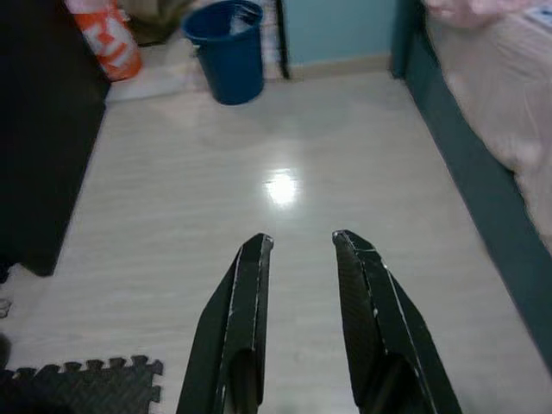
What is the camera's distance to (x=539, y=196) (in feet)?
2.13

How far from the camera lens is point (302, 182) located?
1037mm

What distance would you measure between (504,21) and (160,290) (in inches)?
37.87

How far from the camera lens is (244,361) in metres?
0.07

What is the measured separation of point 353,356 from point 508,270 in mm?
887

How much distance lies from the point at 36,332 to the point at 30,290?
0.417ft

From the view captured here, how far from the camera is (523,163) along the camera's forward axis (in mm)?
681

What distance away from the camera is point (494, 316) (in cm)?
75.4

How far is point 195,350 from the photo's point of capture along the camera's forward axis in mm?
67

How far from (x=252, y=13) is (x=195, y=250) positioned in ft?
2.82

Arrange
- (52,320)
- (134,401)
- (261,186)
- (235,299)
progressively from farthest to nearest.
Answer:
(261,186), (52,320), (134,401), (235,299)

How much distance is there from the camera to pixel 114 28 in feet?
4.55

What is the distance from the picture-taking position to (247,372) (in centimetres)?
6.9

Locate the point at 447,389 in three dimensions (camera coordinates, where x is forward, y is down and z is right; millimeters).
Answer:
(61, 31, 29)

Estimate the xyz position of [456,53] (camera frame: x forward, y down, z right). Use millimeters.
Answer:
(907, -394, 454)

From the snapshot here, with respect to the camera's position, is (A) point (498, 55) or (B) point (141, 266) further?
(B) point (141, 266)

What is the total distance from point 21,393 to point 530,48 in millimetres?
1253

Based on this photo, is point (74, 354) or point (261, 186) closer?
point (74, 354)

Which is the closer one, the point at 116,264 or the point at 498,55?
the point at 498,55

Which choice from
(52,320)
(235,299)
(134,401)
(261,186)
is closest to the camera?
(235,299)

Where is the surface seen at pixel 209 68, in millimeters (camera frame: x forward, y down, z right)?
(1237, -482, -244)

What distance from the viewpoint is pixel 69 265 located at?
3.034 ft

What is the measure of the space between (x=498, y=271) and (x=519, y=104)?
376 millimetres
